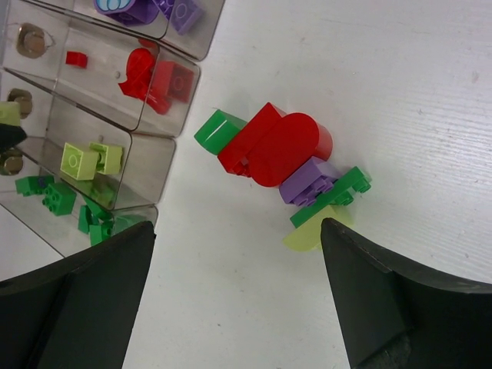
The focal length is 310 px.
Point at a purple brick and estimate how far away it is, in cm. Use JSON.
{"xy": [313, 180], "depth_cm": 19.5}
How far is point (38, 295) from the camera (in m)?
0.068
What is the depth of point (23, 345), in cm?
6.4
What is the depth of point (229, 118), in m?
0.244
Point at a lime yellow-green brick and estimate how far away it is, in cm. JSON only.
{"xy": [79, 159], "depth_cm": 31.6}
